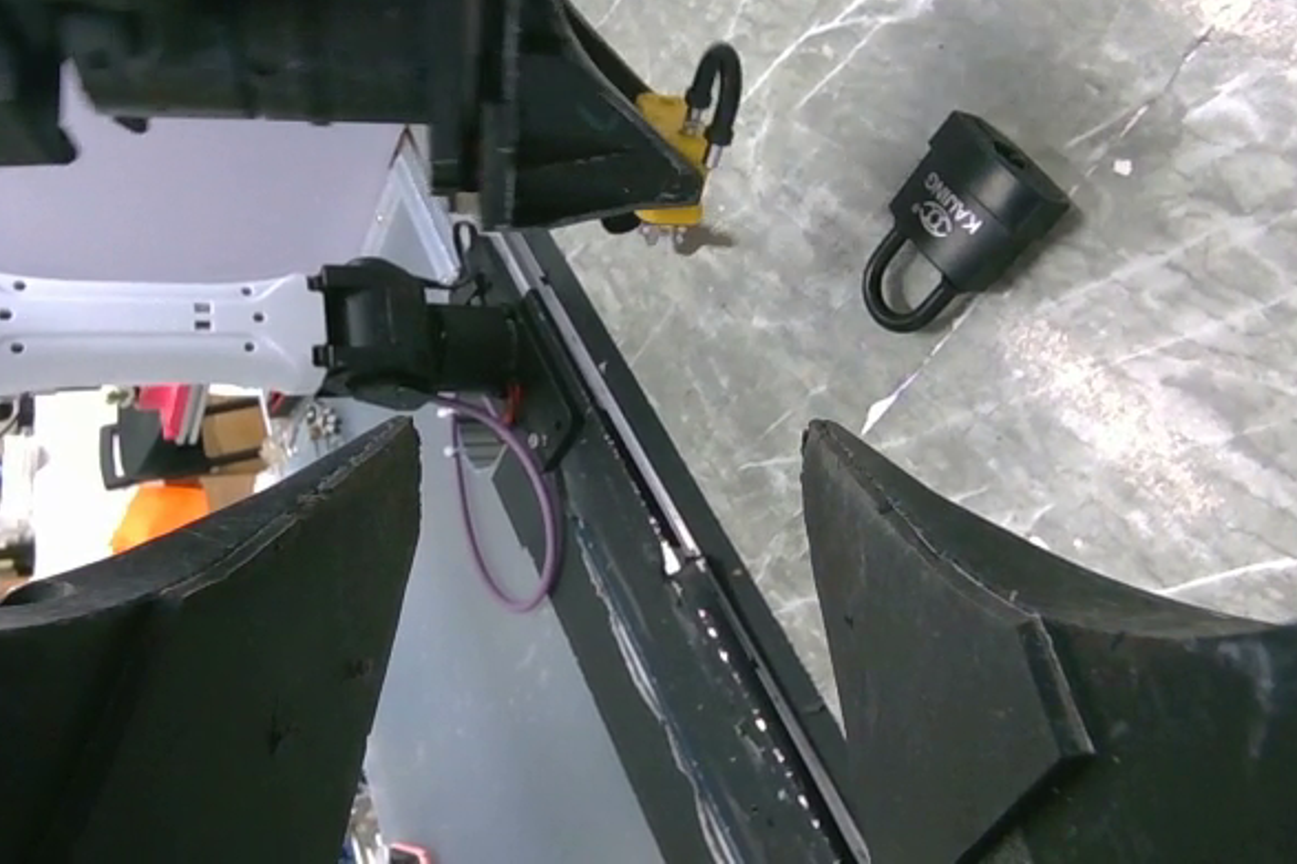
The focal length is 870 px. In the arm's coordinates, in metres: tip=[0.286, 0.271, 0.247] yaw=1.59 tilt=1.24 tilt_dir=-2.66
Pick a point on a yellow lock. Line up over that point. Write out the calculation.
Yellow lock: pixel (666, 113)
Going straight down, the gripper lands at: (1178, 443)
Offset right in the image: about -0.126 m
Offset up in the image: about 0.125 m
Image right, in the arm's axes = (cos(yaw), sin(yaw)) = (cos(1.59), sin(1.59)) = (-0.019, 1.000)
Image up, in the arm's axes = (-sin(yaw), cos(yaw)) = (-1.000, -0.019)
Move = offset right * image right + offset up * image up = -0.126 * (-0.019, 1.000) + 0.125 * (-1.000, -0.019) = (-0.123, -0.128) m
New position = tip + move = (0.286, 0.271) + (-0.123, -0.128) = (0.163, 0.143) m
Distance to move = sqrt((-0.123)^2 + (-0.128)^2) = 0.178 m
Already lined up (within 0.02 m)? 0.178 >= 0.02, so no
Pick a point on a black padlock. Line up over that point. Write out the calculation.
Black padlock: pixel (975, 202)
Going straight down, the gripper lands at: (1178, 443)
Offset right in the image: about -0.052 m
Offset up in the image: about 0.090 m
Image right, in the arm's axes = (cos(yaw), sin(yaw)) = (cos(1.59), sin(1.59)) = (-0.019, 1.000)
Image up, in the arm's axes = (-sin(yaw), cos(yaw)) = (-1.000, -0.019)
Move = offset right * image right + offset up * image up = -0.052 * (-0.019, 1.000) + 0.090 * (-1.000, -0.019) = (-0.089, -0.054) m
New position = tip + move = (0.286, 0.271) + (-0.089, -0.054) = (0.197, 0.217) m
Distance to move = sqrt((-0.089)^2 + (-0.054)^2) = 0.104 m
Already lined up (within 0.02 m)? 0.104 >= 0.02, so no
